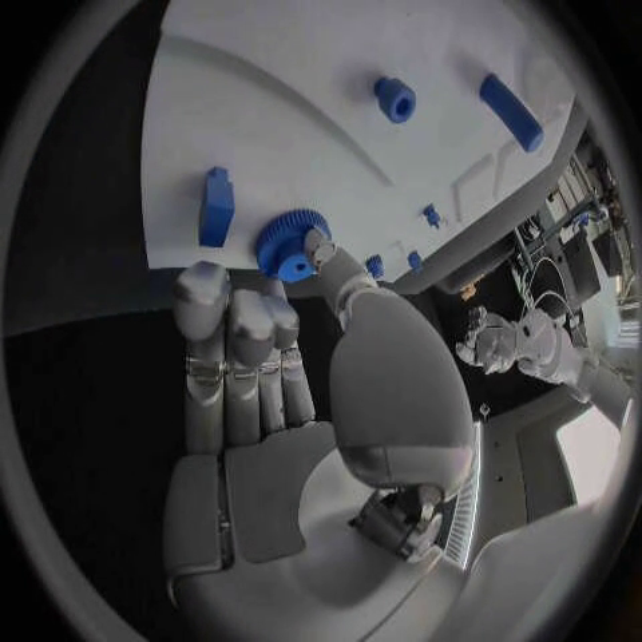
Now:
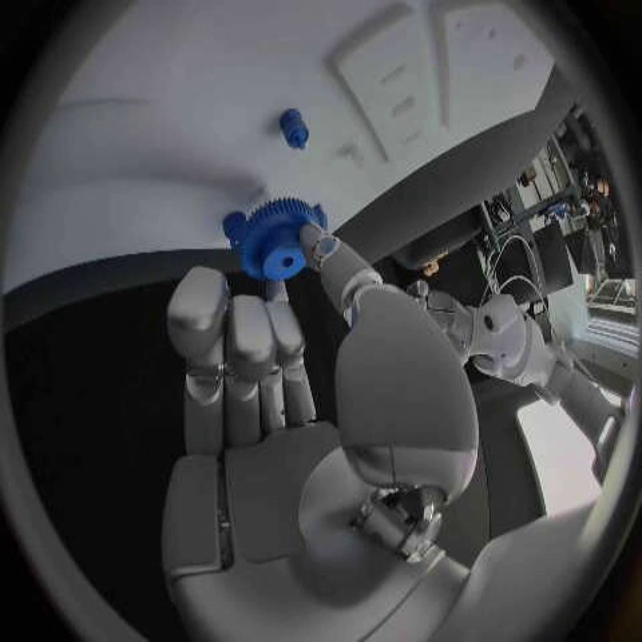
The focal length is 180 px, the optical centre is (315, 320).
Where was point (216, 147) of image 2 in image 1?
[393, 219]
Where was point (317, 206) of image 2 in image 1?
[415, 252]
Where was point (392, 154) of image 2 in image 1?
[463, 220]
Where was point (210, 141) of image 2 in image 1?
[394, 215]
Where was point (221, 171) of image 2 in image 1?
[387, 231]
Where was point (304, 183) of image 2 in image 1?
[415, 239]
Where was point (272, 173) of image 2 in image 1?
[405, 234]
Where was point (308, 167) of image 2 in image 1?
[421, 231]
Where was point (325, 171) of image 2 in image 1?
[427, 233]
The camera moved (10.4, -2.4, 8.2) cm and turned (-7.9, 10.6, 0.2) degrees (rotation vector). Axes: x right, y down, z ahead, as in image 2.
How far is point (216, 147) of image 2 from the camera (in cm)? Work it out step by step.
Same point in image 1: (393, 219)
Lens distortion: too large to triangulate
Depth ≈ 7.5 cm
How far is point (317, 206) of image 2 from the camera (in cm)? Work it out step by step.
Same point in image 1: (415, 252)
Lens distortion: too large to triangulate
Depth ≈ 17.5 cm
